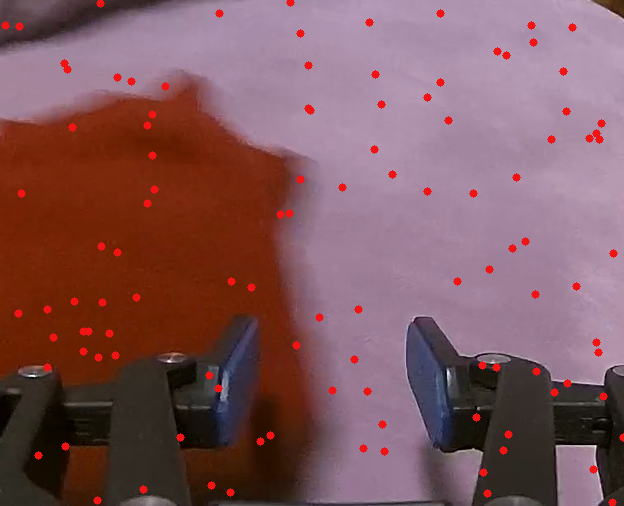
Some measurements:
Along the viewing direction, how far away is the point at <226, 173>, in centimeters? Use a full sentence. The range from the camera to the point at <226, 173> is 27.9 cm.
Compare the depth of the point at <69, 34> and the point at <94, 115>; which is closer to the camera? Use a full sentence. Of the two, the point at <69, 34> and the point at <94, 115>, the one nearest the camera is the point at <94, 115>.
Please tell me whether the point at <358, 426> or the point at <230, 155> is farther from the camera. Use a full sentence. Checking the point at <358, 426> against the point at <230, 155>, the farther from the camera turns out to be the point at <230, 155>.
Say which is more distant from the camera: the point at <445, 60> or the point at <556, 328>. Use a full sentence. Out of the point at <445, 60> and the point at <556, 328>, the one further from the camera is the point at <445, 60>.
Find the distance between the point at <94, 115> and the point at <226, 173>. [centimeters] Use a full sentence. The actual distance between the point at <94, 115> and the point at <226, 173> is close to 10.3 cm.
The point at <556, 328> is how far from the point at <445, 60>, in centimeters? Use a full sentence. Going straight from the point at <445, 60> to the point at <556, 328> covers 23.1 cm.
